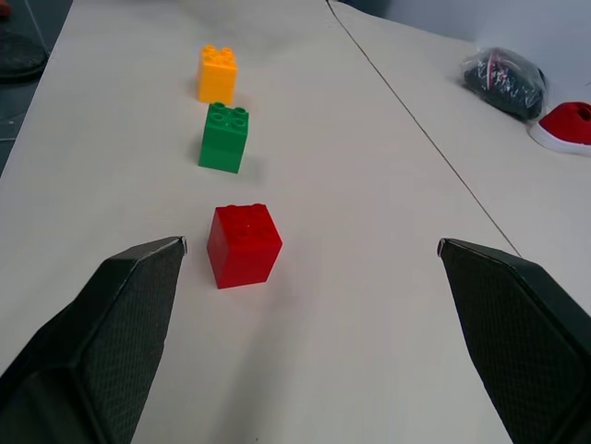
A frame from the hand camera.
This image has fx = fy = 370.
depth at the point at x=276, y=334 - 0.195 meters
real distance the point at x=276, y=334 to the point at x=137, y=281 - 0.136 meters
camera range to the point at x=476, y=258 - 0.081 meters
line length the point at x=178, y=247 to the point at x=317, y=327 - 0.128 meters
the point at x=317, y=327 depth (from camera) - 0.204 meters
range delta the point at x=56, y=67 minus the point at x=137, y=281 - 0.240 meters
distance camera to the point at x=142, y=272 - 0.073 meters
